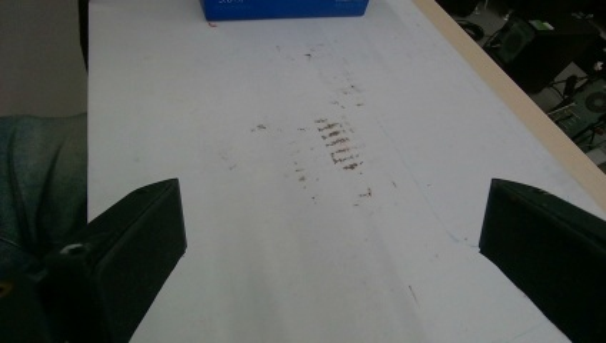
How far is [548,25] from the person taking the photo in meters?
1.274

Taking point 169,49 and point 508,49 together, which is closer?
point 169,49

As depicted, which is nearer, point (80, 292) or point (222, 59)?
point (80, 292)

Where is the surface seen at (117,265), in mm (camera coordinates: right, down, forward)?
(-36, 18, 61)

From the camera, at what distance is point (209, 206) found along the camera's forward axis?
0.888 feet

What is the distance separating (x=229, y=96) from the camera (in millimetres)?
345

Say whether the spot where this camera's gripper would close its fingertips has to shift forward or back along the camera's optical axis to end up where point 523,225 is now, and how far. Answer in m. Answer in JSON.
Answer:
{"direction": "back", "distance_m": 0.035}

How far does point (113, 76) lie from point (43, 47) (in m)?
1.286

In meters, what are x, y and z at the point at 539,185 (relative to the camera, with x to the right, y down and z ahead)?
(0.269, 0.015, 0.349)

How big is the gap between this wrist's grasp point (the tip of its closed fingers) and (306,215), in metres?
0.171

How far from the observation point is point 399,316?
245mm

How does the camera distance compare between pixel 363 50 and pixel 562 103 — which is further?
pixel 562 103

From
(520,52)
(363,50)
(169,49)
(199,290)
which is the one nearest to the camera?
(199,290)

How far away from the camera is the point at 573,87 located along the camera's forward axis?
4.164ft

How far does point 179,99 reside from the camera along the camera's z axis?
13.03 inches

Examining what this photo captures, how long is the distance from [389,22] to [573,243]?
50.2 centimetres

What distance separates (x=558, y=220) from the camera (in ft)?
0.224

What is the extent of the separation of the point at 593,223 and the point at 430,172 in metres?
0.277

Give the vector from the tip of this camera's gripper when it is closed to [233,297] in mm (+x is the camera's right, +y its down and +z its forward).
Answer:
(-60, 87, 121)

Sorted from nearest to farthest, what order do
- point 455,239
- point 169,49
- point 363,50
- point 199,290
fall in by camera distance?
point 199,290, point 455,239, point 169,49, point 363,50

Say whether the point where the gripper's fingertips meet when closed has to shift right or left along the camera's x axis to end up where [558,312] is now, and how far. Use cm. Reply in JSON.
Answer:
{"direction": "right", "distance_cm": 4.9}

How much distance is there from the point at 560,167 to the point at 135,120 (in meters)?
0.485

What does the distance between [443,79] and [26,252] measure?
0.562 meters

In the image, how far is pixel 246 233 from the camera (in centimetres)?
26.2

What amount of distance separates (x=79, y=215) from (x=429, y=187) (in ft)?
1.393

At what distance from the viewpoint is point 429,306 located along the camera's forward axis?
0.253m

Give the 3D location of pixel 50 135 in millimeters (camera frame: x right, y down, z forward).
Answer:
(-327, -48, 400)
